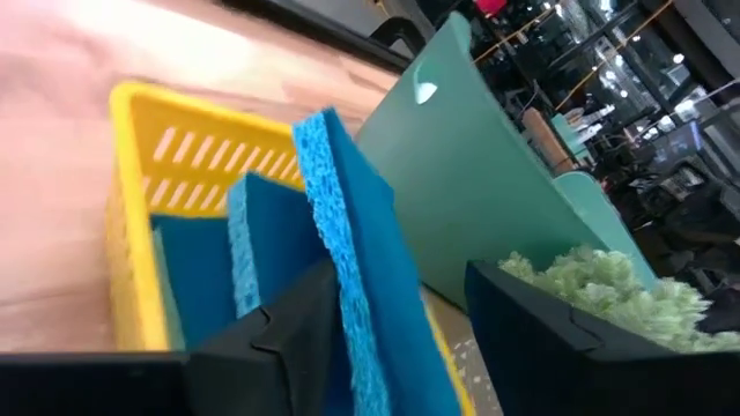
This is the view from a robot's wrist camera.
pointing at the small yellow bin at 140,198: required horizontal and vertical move Approximately 72 mm to the left and 25 mm up.
